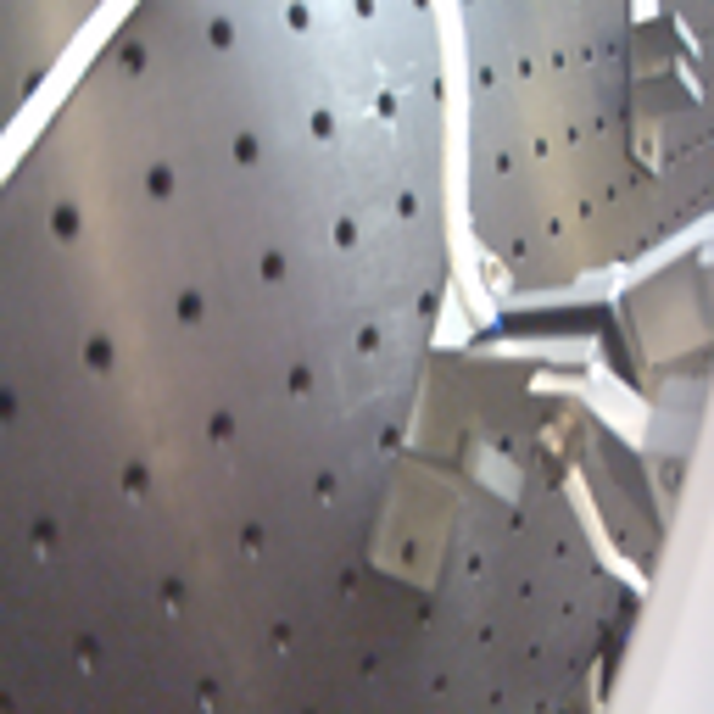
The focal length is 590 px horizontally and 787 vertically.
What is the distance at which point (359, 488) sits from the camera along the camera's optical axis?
0.171 m

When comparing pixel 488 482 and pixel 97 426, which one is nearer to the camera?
pixel 97 426

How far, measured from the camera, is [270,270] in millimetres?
158

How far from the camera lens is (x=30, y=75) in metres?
0.113

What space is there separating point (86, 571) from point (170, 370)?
0.138ft

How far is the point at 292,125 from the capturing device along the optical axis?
15.4 cm

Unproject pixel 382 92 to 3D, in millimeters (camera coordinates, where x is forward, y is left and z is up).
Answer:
(171, -6, 62)

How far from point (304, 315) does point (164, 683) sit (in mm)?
83

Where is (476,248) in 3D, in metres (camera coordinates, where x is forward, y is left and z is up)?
(0.193, -0.038, 0.028)

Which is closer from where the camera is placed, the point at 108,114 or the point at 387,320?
the point at 108,114

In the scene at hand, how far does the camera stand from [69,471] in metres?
0.123

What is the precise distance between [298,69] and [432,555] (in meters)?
0.119

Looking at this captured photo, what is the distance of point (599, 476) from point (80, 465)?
215 mm

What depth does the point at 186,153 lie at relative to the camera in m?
0.137

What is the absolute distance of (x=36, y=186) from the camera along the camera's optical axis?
0.380ft

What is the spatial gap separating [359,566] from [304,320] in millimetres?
58

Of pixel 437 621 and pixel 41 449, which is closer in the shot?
pixel 41 449

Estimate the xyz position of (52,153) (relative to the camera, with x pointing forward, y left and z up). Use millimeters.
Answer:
(118, 70, 36)

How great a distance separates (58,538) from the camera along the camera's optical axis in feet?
0.398

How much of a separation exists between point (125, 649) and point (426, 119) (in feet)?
0.481

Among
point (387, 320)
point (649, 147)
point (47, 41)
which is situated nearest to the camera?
point (47, 41)

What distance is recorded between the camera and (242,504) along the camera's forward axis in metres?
0.149

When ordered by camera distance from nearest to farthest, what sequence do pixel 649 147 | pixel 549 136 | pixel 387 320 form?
pixel 387 320 < pixel 549 136 < pixel 649 147
